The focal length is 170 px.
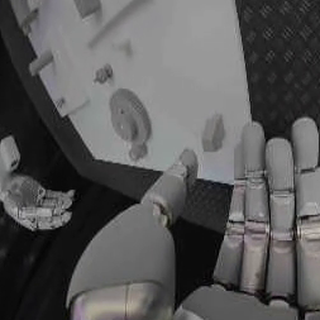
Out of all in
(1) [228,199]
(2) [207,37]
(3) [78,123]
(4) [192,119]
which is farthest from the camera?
(3) [78,123]

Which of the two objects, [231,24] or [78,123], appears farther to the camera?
[78,123]

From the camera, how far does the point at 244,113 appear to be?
0.419 feet

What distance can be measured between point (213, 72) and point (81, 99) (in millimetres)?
217

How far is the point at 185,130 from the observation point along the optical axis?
179 mm

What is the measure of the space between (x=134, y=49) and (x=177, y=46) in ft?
0.153

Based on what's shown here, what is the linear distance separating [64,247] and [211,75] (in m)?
1.313

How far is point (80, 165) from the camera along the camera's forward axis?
554mm

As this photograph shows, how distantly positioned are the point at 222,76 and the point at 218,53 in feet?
0.049

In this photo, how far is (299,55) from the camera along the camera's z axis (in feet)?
0.259

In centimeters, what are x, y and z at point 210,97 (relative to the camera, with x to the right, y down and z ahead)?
(4.1, -4.4, 13.9)

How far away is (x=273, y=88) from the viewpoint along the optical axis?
0.340 ft

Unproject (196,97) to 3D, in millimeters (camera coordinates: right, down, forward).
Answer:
(31, -45, 147)

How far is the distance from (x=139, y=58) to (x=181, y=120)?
0.064 metres

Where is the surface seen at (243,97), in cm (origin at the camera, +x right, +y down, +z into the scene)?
(6.3, -4.2, 12.1)

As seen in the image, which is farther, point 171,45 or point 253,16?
point 171,45

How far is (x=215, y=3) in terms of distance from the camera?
96mm

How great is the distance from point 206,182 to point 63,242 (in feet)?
4.196

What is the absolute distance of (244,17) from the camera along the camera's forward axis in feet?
0.300

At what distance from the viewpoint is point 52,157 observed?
112.6 centimetres

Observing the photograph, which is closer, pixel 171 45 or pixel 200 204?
pixel 171 45

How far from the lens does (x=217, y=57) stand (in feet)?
0.384

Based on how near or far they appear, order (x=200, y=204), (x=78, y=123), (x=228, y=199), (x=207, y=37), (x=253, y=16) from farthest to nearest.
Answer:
(x=78, y=123), (x=200, y=204), (x=228, y=199), (x=207, y=37), (x=253, y=16)
